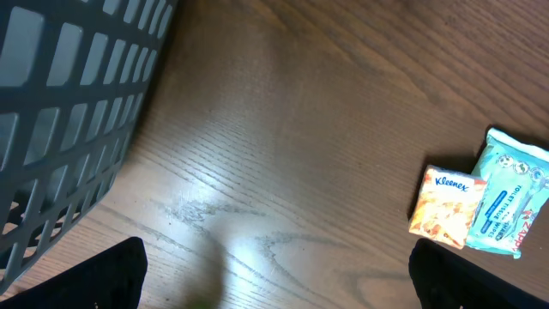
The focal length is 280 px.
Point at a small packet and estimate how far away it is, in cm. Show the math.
Location: (452, 190)
Opposite edges: (418, 196), (474, 215)
Apparent size = √((474 - 418)² + (215 - 196)²) = 59 px
Physical size ≈ 5.9 cm
Depth = focal length · physical size / apparent size = 280 · 5.9 / 59 = 28.0 cm
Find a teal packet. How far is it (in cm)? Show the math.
Location: (511, 166)
Opposite edges: (485, 250), (526, 144)
Apparent size = √((526 - 485)² + (250 - 144)²) = 114 px
Physical size ≈ 12.0 cm
Depth = focal length · physical size / apparent size = 280 · 12.0 / 114 = 29.5 cm
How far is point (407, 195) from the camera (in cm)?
31.3
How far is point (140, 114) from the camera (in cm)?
28.3
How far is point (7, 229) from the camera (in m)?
0.14
